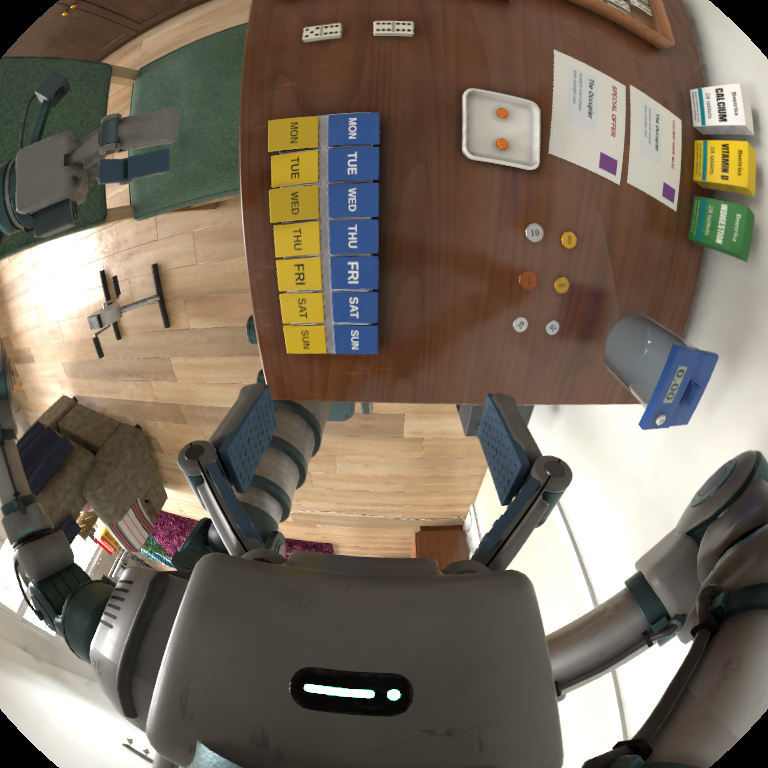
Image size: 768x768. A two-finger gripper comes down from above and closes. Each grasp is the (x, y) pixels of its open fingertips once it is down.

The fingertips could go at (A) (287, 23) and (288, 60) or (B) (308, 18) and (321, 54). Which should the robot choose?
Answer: B

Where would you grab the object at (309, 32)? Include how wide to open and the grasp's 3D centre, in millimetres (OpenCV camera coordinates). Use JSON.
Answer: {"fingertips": [[322, 46], [323, 22]], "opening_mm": 42, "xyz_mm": [-69, -395, 170]}

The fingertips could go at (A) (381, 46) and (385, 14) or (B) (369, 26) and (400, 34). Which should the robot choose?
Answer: A

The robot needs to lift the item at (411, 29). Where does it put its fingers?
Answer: [[392, 42], [393, 18]]

